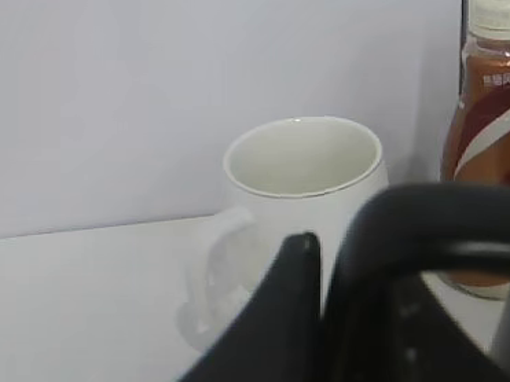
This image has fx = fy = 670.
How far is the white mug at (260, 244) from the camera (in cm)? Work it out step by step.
Actual size ≈ 13.9 cm
Edges: (200, 346), (336, 117)
Apparent size = √((336 − 200)² + (346 − 117)²) = 266 px
Distance from the camera = focal length × actual size ÷ apparent size = 670 × 13.9 ÷ 266 = 35.0 cm
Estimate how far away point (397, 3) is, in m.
0.408
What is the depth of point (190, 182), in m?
0.444
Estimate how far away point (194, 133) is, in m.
0.430
